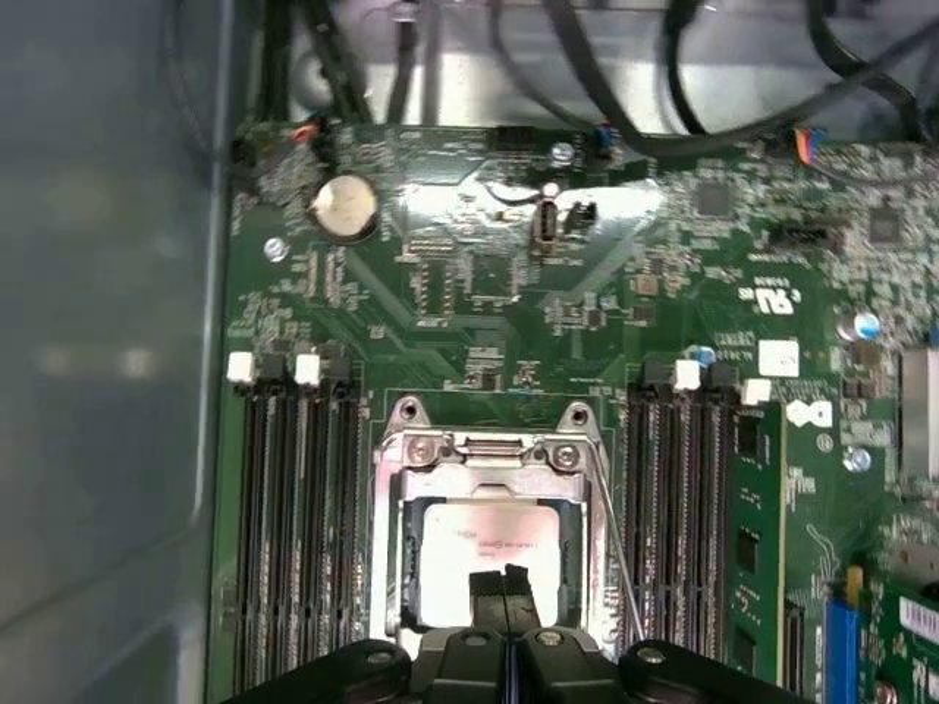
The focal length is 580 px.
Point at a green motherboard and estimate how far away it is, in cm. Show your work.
Location: (725, 308)
Edges: (222, 413), (900, 413)
Apparent size = 900 - 222 = 678 px
Real size ≈ 22.4 cm
Depth = focal length × real size / apparent size = 580 × 22.4 / 678 = 19.2 cm
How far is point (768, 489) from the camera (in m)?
0.165
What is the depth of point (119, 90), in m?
0.136
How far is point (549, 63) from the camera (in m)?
0.210
